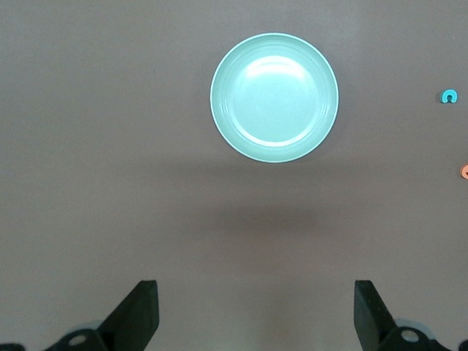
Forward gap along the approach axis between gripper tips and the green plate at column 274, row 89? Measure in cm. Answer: ~38 cm.
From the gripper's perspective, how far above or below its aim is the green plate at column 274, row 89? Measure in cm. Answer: Up: 14 cm.
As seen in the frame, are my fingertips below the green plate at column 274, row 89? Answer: Yes.
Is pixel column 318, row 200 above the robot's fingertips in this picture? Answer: Yes.
